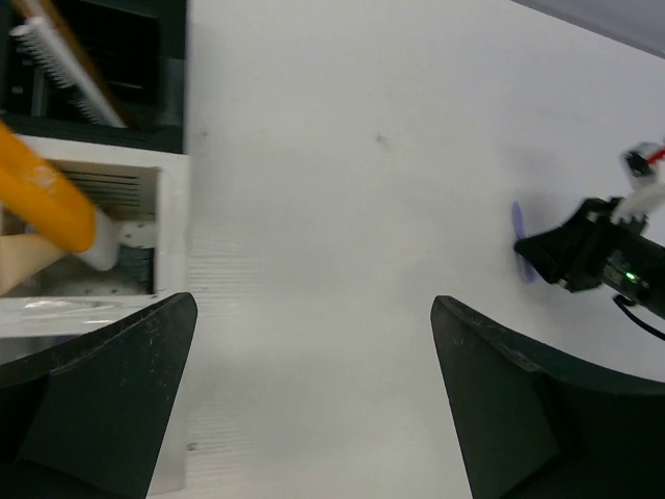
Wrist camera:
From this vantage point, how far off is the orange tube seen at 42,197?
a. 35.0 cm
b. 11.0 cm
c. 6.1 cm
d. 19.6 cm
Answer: d
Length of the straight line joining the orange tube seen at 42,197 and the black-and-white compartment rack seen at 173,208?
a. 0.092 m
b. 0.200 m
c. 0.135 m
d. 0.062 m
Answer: d
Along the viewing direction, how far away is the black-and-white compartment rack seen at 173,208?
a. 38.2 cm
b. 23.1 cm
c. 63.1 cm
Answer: b
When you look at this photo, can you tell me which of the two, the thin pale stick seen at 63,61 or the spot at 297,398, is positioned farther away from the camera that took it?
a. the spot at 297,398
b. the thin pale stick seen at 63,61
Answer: a
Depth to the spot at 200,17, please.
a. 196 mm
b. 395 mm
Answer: b
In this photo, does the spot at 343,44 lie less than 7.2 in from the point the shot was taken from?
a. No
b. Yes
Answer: a
